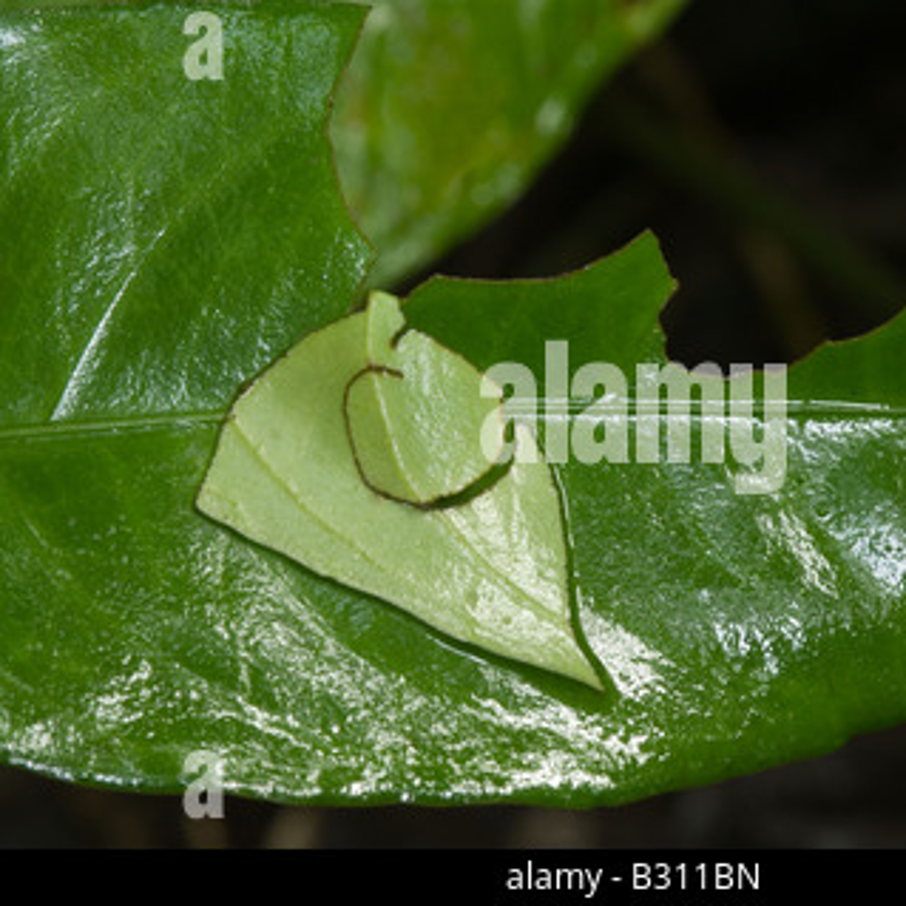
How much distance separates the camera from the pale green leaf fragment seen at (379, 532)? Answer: In this image, the depth of the pale green leaf fragment seen at (379, 532) is roughly 0.117 meters.
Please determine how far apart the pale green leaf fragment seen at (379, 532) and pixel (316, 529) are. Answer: The actual distance between the pale green leaf fragment seen at (379, 532) and pixel (316, 529) is close to 0.003 meters.
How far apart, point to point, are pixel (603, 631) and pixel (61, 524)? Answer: Measured in 3D, the distance from pixel (603, 631) to pixel (61, 524) is 0.030 meters.
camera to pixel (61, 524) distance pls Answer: Seen from the camera, pixel (61, 524) lies at a depth of 0.117 meters.
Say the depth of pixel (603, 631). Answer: The camera sees pixel (603, 631) at a depth of 0.117 meters.
